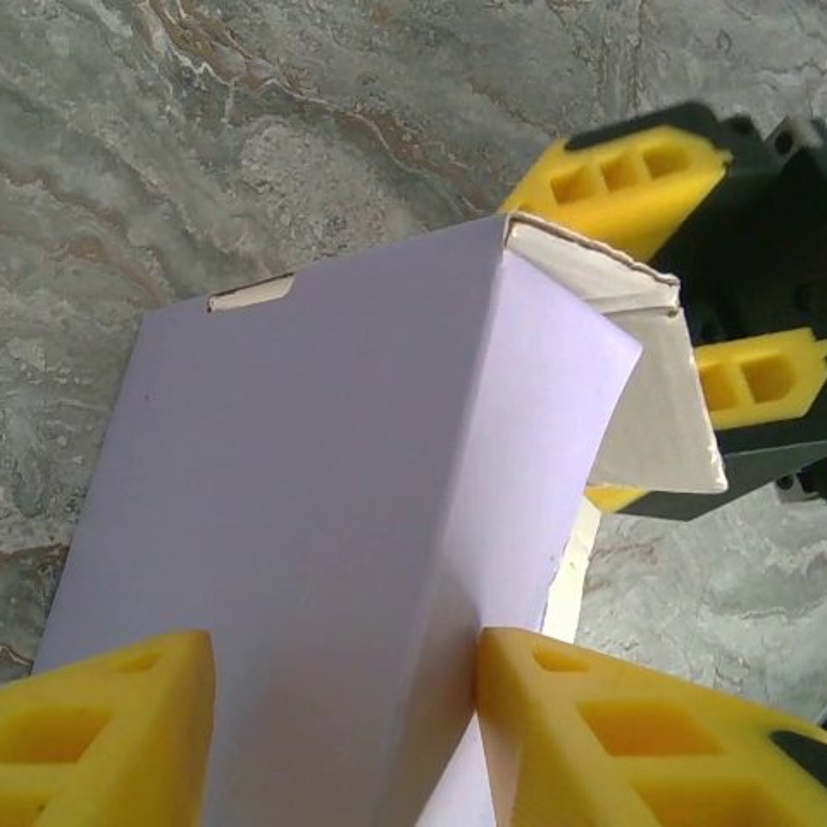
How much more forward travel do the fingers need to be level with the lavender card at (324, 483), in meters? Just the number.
0.019

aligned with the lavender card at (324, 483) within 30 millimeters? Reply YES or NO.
YES

